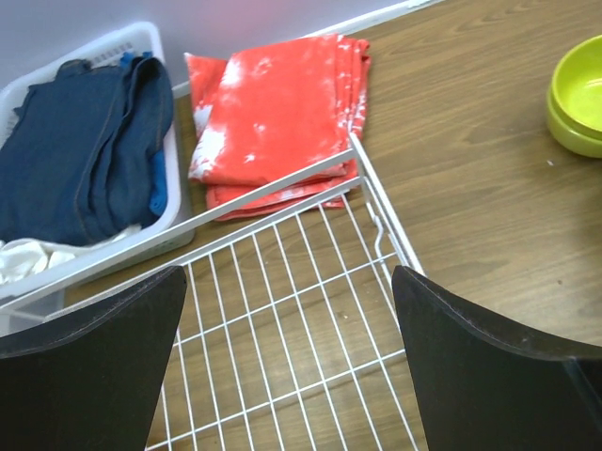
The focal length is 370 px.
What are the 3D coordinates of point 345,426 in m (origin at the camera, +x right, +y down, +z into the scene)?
(0.040, 0.186, 0.346)

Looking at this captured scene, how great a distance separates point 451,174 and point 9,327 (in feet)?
1.645

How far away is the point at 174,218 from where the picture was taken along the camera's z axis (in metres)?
0.364

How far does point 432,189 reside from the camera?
1.365ft

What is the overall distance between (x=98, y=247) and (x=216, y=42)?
0.366 meters

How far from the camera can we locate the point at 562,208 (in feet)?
1.220

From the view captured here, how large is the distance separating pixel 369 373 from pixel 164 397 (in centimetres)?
22.6

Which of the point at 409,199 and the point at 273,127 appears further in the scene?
the point at 273,127

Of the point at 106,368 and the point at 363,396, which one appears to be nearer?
the point at 106,368

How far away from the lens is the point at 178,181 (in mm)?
380

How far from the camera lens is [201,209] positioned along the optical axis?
1.568 ft

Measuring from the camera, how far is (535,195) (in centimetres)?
38.3

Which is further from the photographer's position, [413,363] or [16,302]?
[16,302]

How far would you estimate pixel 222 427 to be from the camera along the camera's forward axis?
0.375 meters

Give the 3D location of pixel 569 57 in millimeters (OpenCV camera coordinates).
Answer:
(256, -166, 350)

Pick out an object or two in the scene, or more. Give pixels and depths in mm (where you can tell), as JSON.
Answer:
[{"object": "white wire dish rack", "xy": [281, 329]}, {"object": "folded red cloth", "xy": [273, 113], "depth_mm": 473}]

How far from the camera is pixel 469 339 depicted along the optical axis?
3.19 inches
